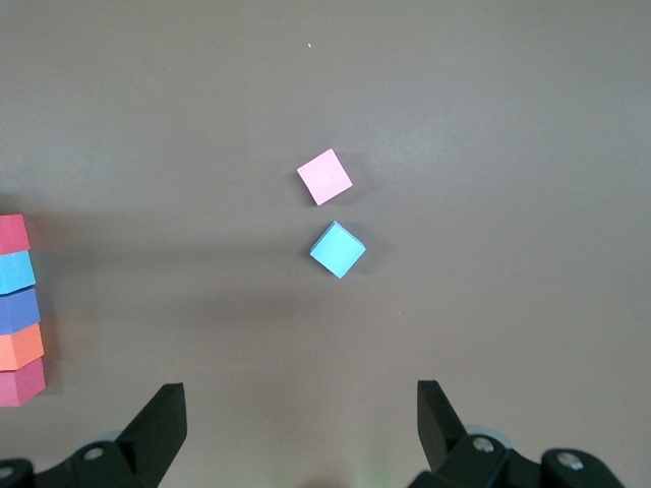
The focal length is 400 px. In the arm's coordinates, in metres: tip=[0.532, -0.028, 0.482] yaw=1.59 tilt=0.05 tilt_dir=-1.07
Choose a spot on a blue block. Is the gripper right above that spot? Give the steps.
Blue block: pixel (338, 249)
Where the gripper would land: (329, 246)
Gap right in the image: about 0.013 m
Gap up in the image: about -0.005 m
Image right, in the arm's axes = (cos(yaw), sin(yaw)) = (cos(1.59), sin(1.59)) = (-0.019, 1.000)
Image up, in the arm's axes = (-sin(yaw), cos(yaw)) = (-1.000, -0.019)
Move = gap right * image right + gap up * image up = 0.013 * (-0.019, 1.000) + (-0.005) * (-1.000, -0.019) = (0.005, 0.013) m
Target = tip + move = (0.532, -0.028) + (0.005, 0.013) = (0.537, -0.015) m
Length of the move = sqrt(0.005^2 + 0.013^2) = 0.014 m
Lined up (within 0.02 m)? 0.014 < 0.02, so yes
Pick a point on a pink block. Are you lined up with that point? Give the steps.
Pink block: pixel (323, 175)
Where the gripper would land: (329, 246)
Gap right in the image: about -0.006 m
Gap up in the image: about 0.104 m
Image right, in the arm's axes = (cos(yaw), sin(yaw)) = (cos(1.59), sin(1.59)) = (-0.019, 1.000)
Image up, in the arm's axes = (-sin(yaw), cos(yaw)) = (-1.000, -0.019)
Move = gap right * image right + gap up * image up = -0.006 * (-0.019, 1.000) + 0.104 * (-1.000, -0.019) = (-0.104, -0.008) m
Target = tip + move = (0.532, -0.028) + (-0.104, -0.008) = (0.428, -0.036) m
Length of the move = sqrt((-0.104)^2 + (-0.008)^2) = 0.104 m
Lined up (within 0.02 m)? 0.104 >= 0.02, so no
